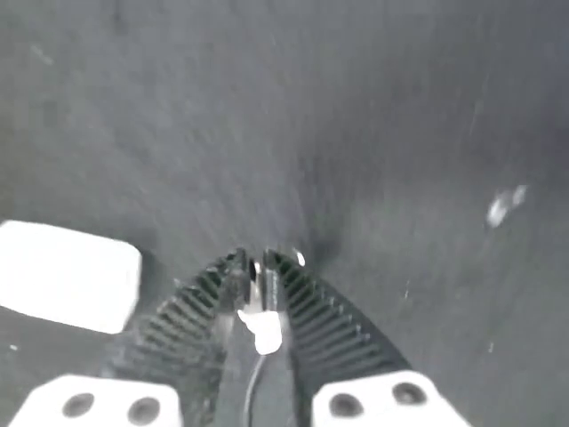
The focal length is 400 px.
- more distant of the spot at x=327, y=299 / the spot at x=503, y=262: the spot at x=503, y=262
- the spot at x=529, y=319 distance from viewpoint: 6.2 in
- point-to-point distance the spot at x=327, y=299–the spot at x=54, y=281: 4.4 in
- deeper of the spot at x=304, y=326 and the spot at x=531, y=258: the spot at x=531, y=258
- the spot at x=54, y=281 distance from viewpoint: 6.1 in
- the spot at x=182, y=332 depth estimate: 3.6 in
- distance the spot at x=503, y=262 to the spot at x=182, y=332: 4.6 in
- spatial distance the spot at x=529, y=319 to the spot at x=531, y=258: 1.2 in
